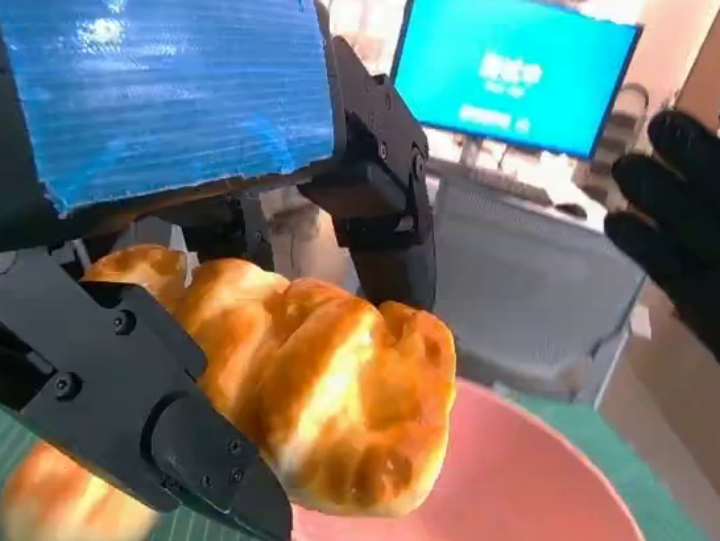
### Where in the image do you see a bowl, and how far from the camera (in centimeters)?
(512, 508), 33.2 centimetres

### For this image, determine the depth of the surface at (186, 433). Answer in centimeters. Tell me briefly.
Somewhere near 8.5 centimetres.

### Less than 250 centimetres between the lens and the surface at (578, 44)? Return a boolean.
True

